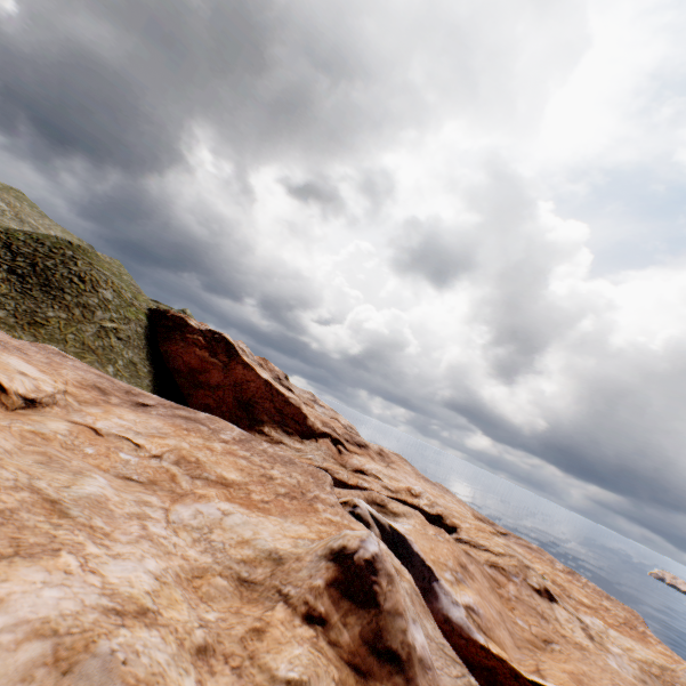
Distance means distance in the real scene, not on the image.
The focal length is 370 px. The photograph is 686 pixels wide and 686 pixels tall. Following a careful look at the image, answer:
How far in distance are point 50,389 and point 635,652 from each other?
53.5m

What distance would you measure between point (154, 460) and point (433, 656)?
15.7 meters

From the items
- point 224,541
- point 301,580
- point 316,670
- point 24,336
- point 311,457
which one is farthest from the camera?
point 311,457

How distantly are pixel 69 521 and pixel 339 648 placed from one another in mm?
9361

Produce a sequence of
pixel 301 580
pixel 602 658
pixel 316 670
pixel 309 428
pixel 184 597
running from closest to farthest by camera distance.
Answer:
pixel 316 670 < pixel 184 597 < pixel 301 580 < pixel 602 658 < pixel 309 428

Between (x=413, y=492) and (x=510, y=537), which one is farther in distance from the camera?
(x=510, y=537)

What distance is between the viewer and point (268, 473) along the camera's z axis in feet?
75.5

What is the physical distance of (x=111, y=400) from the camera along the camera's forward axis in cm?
2449

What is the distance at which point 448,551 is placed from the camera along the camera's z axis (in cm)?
2343

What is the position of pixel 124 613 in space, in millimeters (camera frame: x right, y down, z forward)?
(-5200, 6493, 8798)

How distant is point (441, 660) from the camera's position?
13737 mm

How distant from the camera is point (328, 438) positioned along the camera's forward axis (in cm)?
4506

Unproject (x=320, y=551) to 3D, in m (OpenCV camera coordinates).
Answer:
(-0.91, 8.55, 14.82)

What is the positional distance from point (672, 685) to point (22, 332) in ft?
201

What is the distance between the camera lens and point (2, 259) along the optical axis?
33.8m

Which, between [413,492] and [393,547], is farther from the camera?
[413,492]

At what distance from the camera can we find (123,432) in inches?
832

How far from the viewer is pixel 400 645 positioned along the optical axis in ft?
40.5

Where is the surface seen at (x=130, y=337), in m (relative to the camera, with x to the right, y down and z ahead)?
(-21.79, -0.48, 38.15)

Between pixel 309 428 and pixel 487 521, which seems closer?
pixel 309 428

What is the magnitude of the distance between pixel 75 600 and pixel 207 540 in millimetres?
6986

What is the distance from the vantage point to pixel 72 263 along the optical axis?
38.8 m

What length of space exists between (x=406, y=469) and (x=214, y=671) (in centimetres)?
4545
